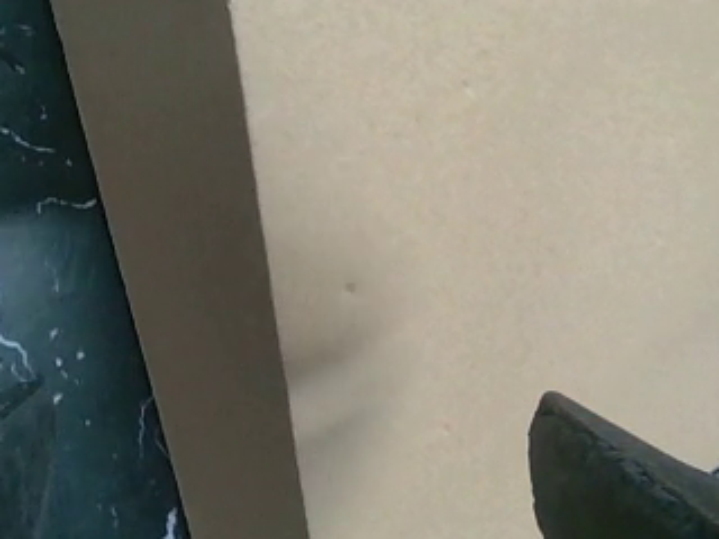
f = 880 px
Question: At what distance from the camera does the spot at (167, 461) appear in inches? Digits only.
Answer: 8.9

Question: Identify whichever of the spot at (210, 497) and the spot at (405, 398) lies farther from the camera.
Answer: spot at (210, 497)

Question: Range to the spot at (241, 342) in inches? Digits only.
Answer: 6.3

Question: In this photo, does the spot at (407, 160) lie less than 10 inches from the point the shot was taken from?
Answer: Yes

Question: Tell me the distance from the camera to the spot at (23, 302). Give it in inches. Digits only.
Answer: 7.2

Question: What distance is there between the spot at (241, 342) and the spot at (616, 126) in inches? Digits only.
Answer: 3.7

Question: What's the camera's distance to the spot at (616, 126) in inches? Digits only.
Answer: 7.6

